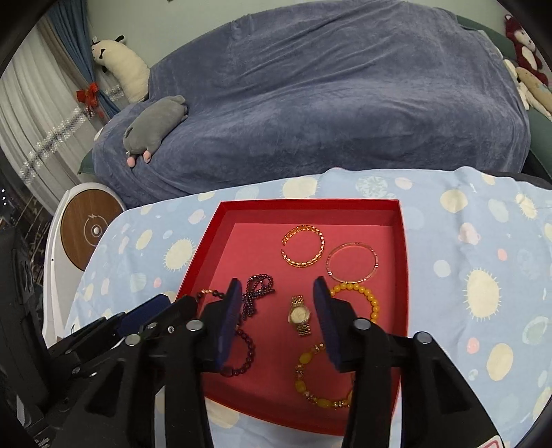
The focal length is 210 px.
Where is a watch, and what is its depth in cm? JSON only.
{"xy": [299, 315], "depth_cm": 21.0}
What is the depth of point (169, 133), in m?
0.95
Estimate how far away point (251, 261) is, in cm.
28.3
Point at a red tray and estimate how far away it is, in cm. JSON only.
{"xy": [240, 244], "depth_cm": 30.5}
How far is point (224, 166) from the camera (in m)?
0.80
